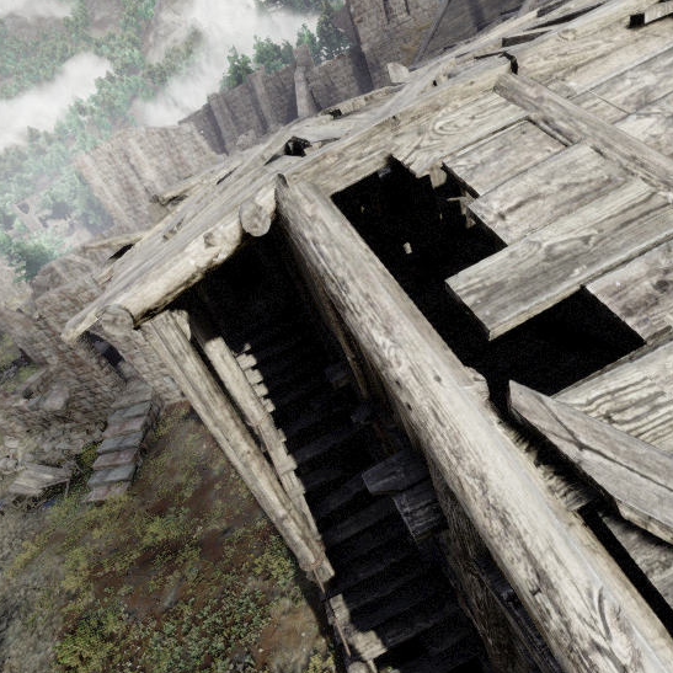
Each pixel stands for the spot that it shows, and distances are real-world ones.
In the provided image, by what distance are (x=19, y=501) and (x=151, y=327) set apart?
2154cm

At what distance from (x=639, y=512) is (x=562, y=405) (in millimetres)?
640

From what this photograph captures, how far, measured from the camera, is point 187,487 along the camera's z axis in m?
15.8

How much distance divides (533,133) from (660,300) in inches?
78.9

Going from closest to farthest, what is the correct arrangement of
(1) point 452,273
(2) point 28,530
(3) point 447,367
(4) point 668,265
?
(3) point 447,367, (4) point 668,265, (1) point 452,273, (2) point 28,530

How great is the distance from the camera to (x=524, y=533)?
2238 millimetres

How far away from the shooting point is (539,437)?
2383mm

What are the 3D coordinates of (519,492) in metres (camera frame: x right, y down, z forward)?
(1.06, 0.91, 2.32)

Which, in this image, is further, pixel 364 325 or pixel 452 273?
pixel 452 273

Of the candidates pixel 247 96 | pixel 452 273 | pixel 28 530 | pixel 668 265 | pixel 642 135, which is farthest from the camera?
pixel 247 96

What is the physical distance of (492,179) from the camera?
145 inches

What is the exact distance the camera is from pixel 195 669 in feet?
32.1

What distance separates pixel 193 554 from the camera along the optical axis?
12771mm

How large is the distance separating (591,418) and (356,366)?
3.05 meters

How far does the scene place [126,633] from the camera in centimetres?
1125

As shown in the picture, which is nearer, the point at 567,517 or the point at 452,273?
the point at 567,517

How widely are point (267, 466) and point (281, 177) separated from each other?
403cm

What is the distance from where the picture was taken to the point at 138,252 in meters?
5.89

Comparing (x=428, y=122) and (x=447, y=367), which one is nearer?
(x=447, y=367)

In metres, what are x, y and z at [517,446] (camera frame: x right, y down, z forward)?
(1.13, 0.69, 2.51)

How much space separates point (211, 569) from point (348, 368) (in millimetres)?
9792

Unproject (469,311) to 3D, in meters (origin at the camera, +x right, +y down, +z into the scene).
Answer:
(1.04, -0.19, 3.16)

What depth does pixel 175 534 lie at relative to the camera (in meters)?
14.3
